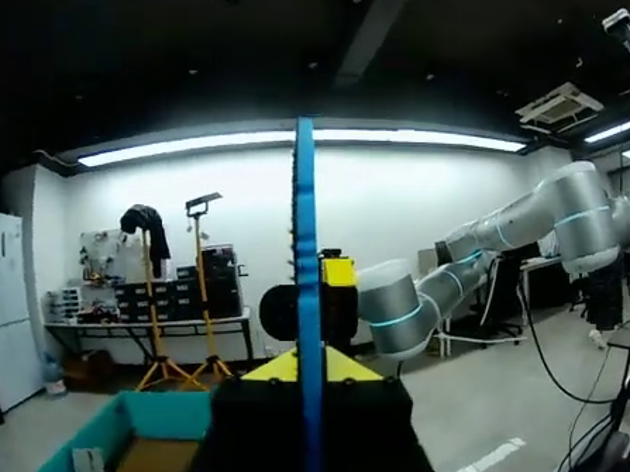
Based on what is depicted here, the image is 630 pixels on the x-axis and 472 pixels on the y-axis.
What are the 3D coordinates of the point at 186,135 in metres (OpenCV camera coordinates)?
(-1.336, -1.058, 2.784)

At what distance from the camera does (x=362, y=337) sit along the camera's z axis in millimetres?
3323

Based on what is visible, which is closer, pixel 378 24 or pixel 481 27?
pixel 378 24

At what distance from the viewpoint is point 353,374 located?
0.271 ft

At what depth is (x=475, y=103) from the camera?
3.60m

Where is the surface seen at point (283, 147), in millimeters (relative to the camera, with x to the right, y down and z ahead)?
(-353, -1025, 3308)

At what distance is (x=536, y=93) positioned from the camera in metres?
3.19

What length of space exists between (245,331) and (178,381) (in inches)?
34.84

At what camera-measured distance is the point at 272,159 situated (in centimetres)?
327.5

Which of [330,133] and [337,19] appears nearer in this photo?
[337,19]

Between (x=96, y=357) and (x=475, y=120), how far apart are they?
5664 millimetres

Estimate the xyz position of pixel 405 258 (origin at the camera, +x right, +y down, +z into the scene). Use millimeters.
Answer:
(1060, 260, 3373)

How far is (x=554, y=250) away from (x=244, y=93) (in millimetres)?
4946

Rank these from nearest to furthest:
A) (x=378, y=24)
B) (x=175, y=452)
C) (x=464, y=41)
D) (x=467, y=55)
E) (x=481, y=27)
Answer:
(x=175, y=452) → (x=378, y=24) → (x=481, y=27) → (x=464, y=41) → (x=467, y=55)

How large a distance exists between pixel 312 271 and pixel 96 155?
3684 millimetres

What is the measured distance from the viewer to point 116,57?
219.8 cm

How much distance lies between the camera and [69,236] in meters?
2.80

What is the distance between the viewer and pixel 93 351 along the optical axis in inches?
99.74

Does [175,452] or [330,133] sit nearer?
[175,452]

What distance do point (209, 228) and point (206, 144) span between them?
0.93 meters

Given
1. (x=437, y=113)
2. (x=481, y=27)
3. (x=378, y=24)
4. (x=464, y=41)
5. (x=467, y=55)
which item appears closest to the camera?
(x=378, y=24)

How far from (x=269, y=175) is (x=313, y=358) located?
3281 millimetres

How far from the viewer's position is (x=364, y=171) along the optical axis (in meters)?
3.42
